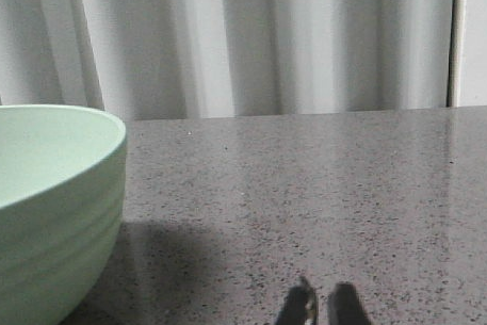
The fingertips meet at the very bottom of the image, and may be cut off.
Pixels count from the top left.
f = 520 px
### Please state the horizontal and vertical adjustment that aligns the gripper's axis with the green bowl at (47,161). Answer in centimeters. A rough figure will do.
left by 16 cm, then down by 3 cm

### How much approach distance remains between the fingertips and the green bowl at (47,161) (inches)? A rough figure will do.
around 8 in

